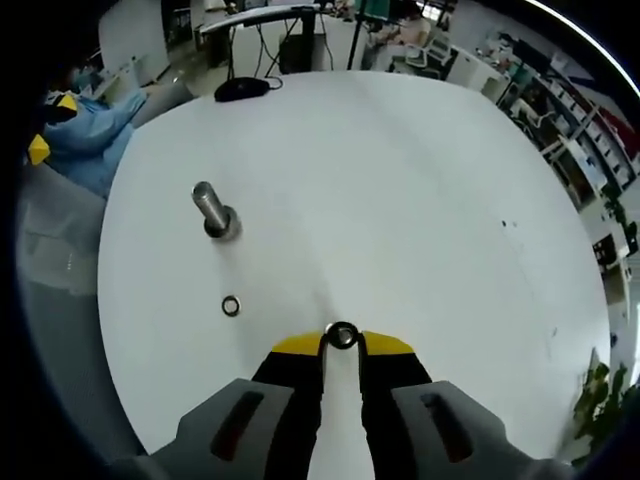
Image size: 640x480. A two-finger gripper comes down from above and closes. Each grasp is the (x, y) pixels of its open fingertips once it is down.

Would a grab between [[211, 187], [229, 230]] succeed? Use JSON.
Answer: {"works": true}

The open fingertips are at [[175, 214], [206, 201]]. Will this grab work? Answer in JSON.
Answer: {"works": false, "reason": "finger_hits_object"}

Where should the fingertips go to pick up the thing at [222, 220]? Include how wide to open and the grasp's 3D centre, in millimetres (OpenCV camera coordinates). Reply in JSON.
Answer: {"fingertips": [[195, 223], [232, 198]], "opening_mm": 41, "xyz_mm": [-106, -25, 163]}

